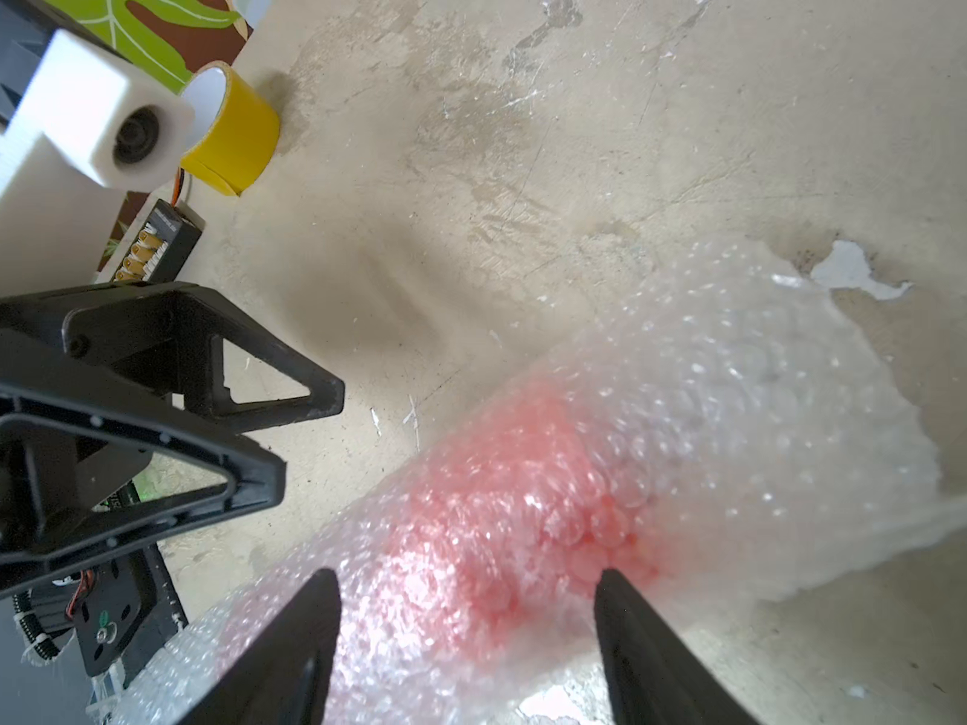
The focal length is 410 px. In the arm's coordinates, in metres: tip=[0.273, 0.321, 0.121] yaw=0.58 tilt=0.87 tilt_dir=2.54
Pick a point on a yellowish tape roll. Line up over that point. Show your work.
Yellowish tape roll: at (234, 134)
Spot straight below the gripper: (562, 552)
Offset right in the picture ~ -0.241 m
Offset up in the picture ~ 0.289 m
Picture right, in the arm's axes = (cos(yaw), sin(yaw)) = (cos(0.58), sin(0.58)) = (0.836, 0.548)
Picture up, in the arm's axes = (-sin(yaw), cos(yaw)) = (-0.548, 0.836)
Move = offset right * picture right + offset up * picture up = -0.241 * (0.836, 0.548) + 0.289 * (-0.548, 0.836) = (-0.360, 0.110) m
Target = tip + move = (0.273, 0.321) + (-0.360, 0.110) = (-0.087, 0.431) m
Distance to move = sqrt((-0.360)**2 + 0.110**2) = 0.376 m
Lined up to begin with (within 0.02 m)? 0.376 >= 0.02, so no
